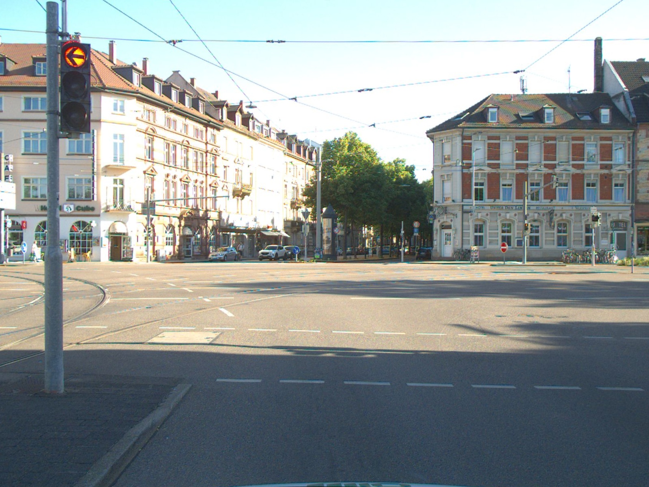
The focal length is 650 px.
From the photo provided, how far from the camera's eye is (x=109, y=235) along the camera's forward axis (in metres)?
57.4

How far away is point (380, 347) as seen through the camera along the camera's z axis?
9207mm

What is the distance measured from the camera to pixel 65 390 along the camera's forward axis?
6192 millimetres

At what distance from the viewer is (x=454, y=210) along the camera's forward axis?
191ft

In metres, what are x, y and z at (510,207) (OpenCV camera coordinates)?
(16.42, -2.99, 57.79)

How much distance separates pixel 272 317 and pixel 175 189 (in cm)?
5650

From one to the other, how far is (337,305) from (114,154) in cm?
4739

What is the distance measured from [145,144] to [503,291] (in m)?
47.8

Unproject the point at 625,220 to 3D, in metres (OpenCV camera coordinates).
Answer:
(26.80, -1.97, 58.35)

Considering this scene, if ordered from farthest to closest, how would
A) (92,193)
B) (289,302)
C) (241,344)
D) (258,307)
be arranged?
(92,193), (289,302), (258,307), (241,344)

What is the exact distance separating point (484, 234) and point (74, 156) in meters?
36.6

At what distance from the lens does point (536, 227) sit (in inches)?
2298

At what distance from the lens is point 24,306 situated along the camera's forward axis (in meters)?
14.3

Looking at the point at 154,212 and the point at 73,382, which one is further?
the point at 154,212

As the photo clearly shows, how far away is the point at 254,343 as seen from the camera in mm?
9272

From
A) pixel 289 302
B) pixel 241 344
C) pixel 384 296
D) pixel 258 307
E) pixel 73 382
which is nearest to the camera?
pixel 73 382

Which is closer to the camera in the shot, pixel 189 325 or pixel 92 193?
pixel 189 325

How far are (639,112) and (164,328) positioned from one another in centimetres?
5835

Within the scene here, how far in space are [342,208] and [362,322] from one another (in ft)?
193

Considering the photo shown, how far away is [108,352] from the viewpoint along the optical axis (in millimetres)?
8270

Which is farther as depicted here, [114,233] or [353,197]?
[353,197]

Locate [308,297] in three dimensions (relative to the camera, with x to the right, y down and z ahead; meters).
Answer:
(-0.43, 1.31, 16.82)

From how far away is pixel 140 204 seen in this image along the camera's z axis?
5968 cm
